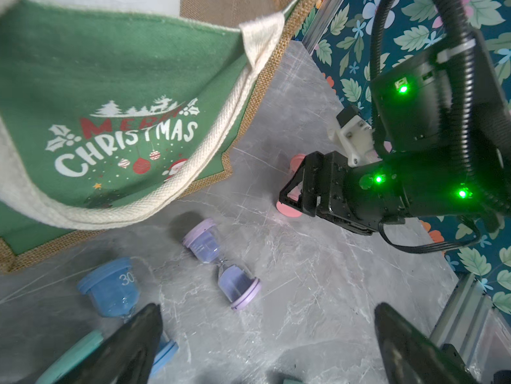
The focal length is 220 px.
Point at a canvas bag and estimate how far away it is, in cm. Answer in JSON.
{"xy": [99, 134], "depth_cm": 15.3}
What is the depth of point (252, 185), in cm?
35.3
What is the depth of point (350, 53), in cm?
60.3
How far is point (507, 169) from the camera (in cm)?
12.2
